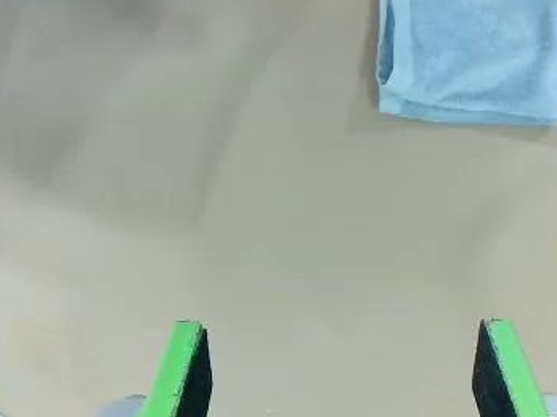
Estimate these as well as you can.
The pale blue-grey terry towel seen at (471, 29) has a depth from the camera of 49.0 cm.
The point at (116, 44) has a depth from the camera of 57.3 cm.
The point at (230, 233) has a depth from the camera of 54.3 cm.
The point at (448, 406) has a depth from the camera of 50.0 cm.
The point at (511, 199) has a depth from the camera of 49.7 cm.
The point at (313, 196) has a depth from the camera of 53.0 cm.
